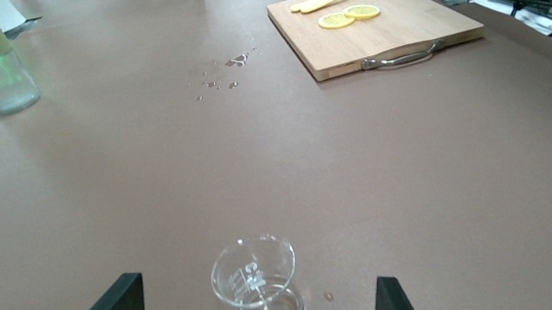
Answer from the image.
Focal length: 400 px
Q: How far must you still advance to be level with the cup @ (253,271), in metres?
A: 0.119 m
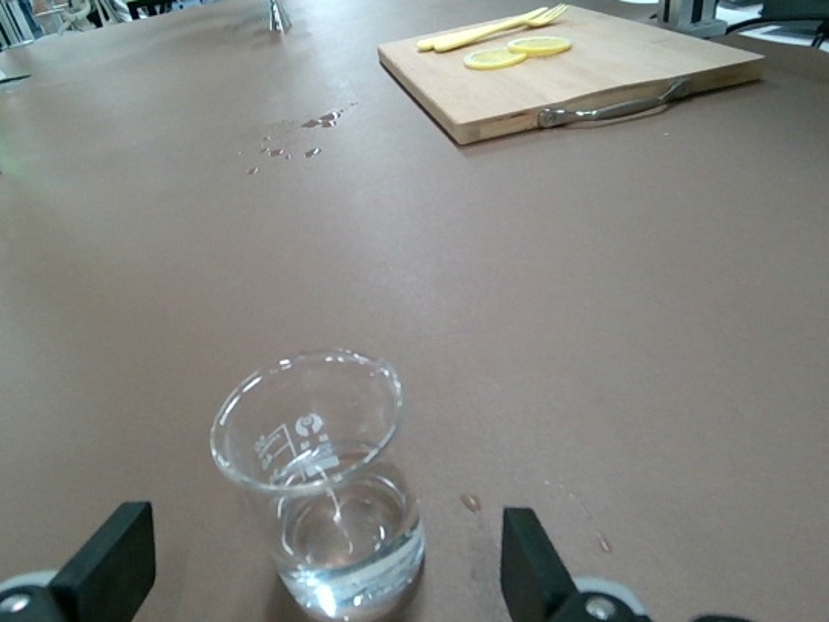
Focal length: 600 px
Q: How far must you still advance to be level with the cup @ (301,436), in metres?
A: 0.039 m
